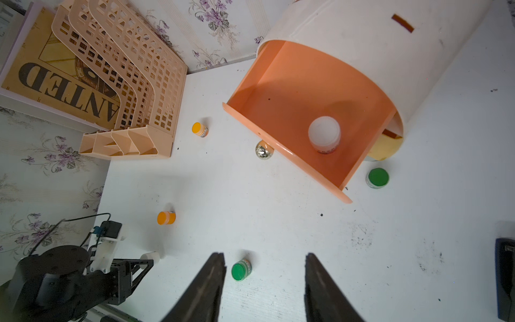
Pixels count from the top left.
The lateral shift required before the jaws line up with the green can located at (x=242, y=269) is 0.037 metres to the left.
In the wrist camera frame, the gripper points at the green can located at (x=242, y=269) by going down.
